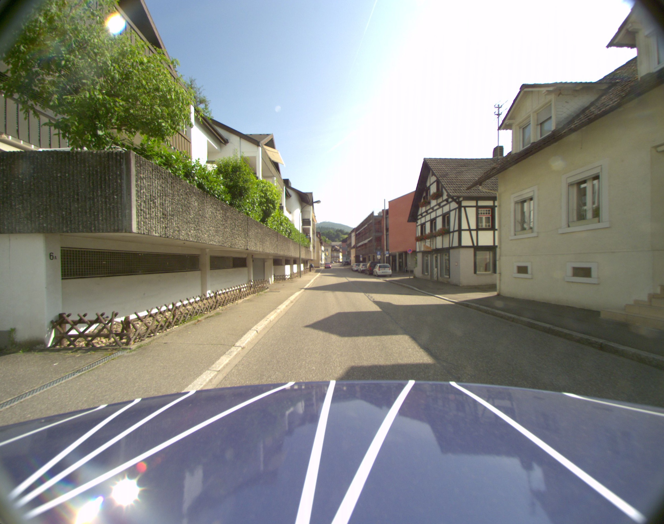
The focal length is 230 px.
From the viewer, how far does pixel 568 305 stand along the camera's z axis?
7139 millimetres

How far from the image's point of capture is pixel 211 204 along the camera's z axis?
6301 millimetres

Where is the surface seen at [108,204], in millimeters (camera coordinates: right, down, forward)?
(-3507, -939, 3636)

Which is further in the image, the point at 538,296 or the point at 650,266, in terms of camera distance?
the point at 538,296

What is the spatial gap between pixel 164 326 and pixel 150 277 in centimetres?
199

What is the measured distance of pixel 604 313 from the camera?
6152 mm

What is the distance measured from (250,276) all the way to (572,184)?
1421 centimetres

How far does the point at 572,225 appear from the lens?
23.4 feet

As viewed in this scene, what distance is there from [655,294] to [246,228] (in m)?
11.3

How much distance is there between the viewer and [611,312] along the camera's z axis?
19.7 feet

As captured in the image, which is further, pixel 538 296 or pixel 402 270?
pixel 402 270

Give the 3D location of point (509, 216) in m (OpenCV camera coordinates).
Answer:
(7.20, -1.98, 9.52)

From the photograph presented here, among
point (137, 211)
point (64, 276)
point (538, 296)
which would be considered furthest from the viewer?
point (538, 296)

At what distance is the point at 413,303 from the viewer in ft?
32.3

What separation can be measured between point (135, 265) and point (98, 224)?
2.78 m

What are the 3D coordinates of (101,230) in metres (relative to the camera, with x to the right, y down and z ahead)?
(-3.62, -0.53, 3.65)

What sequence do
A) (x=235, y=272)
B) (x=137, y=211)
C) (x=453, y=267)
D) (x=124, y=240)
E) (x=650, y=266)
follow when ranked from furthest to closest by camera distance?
(x=453, y=267) > (x=235, y=272) > (x=650, y=266) > (x=137, y=211) > (x=124, y=240)

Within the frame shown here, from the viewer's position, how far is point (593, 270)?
251 inches

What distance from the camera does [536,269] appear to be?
8237 mm

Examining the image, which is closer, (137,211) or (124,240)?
(124,240)

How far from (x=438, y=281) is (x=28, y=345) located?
18328 mm

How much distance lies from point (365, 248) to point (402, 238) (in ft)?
79.7

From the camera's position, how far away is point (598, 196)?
679 centimetres
